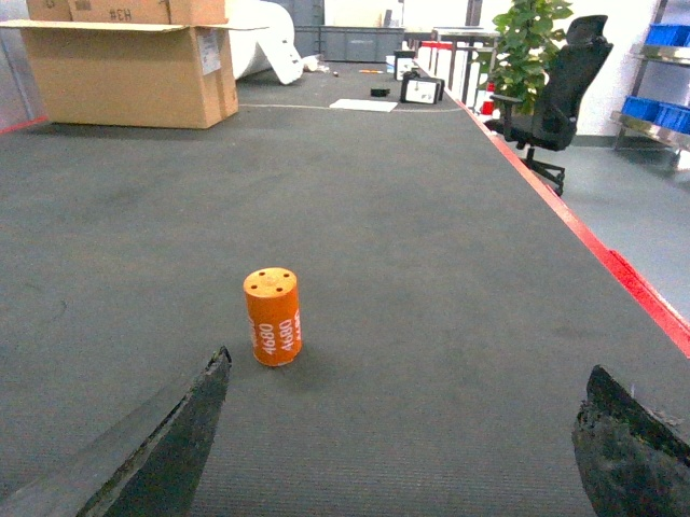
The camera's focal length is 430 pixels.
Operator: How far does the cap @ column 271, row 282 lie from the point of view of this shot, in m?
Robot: Its depth is about 0.372 metres.
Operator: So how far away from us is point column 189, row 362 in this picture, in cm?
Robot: It's 39.8 centimetres away.
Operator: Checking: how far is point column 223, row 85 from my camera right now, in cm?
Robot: Maybe 123.7 centimetres.
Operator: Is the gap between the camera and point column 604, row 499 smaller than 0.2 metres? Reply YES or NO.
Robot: YES.
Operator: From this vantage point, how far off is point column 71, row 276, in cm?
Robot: About 52.3 centimetres from the camera.
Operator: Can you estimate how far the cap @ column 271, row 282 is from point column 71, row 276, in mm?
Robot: Approximately 310 millimetres.
